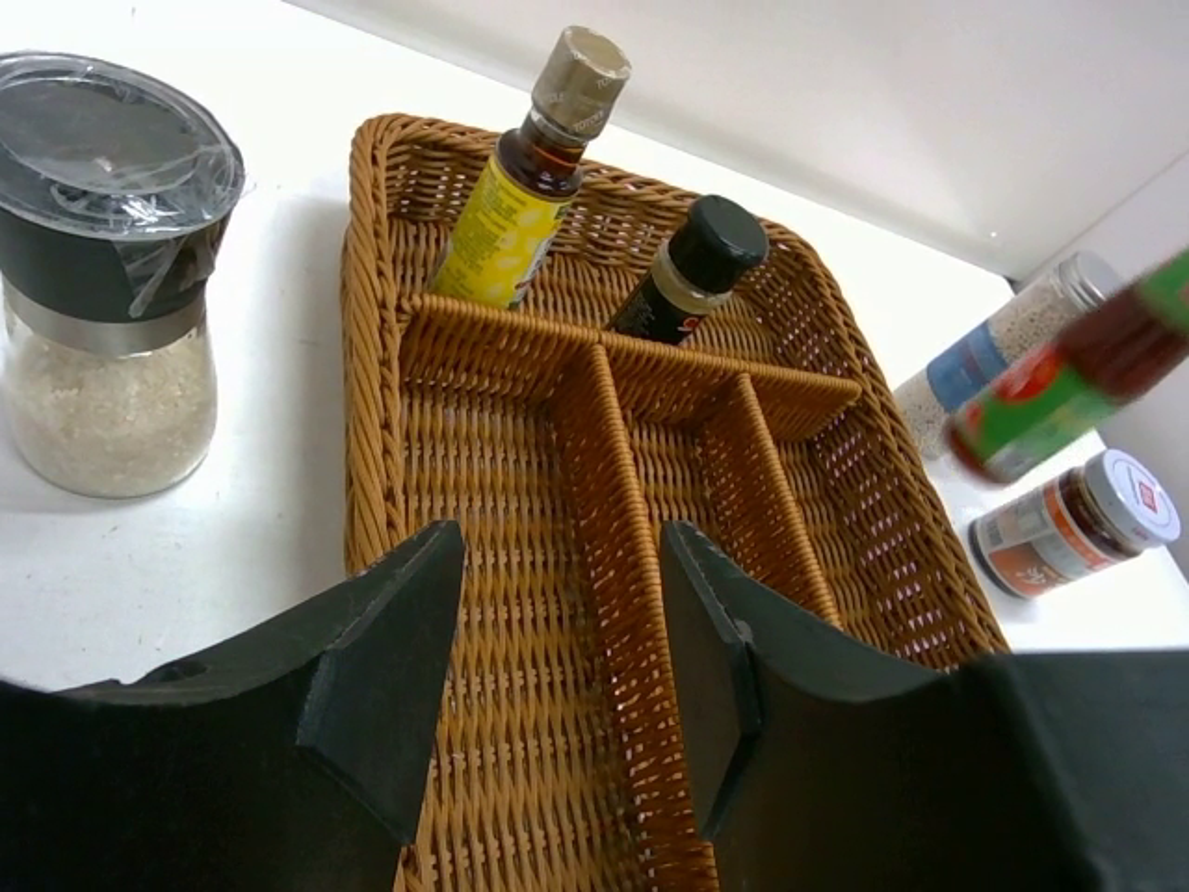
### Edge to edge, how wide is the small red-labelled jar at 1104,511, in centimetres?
~5.7 cm.

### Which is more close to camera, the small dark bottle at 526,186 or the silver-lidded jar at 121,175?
The silver-lidded jar.

